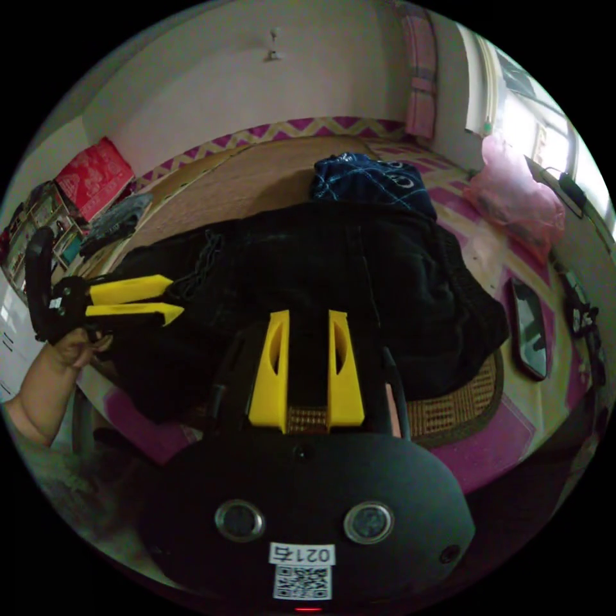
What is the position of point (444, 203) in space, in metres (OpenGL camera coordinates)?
(0.356, 0.282, -0.335)

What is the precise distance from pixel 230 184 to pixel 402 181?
58.9 cm

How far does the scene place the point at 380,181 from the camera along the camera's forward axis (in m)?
0.286

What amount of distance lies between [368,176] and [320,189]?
0.107 metres

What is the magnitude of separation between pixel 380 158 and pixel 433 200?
0.449m

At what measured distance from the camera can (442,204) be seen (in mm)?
333

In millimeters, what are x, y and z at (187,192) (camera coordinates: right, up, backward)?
(-541, 549, -610)

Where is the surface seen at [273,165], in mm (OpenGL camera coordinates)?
(-139, 622, -609)

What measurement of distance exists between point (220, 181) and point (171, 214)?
0.256m

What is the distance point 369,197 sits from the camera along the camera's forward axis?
276mm

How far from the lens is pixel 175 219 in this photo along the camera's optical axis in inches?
18.60

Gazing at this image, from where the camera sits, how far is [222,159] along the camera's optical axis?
0.928 meters

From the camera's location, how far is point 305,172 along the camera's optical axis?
51.4 centimetres

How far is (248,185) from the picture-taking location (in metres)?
0.509

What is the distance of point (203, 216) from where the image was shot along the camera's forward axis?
16.79 inches

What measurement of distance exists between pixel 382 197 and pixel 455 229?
0.173 m

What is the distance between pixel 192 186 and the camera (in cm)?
65.7
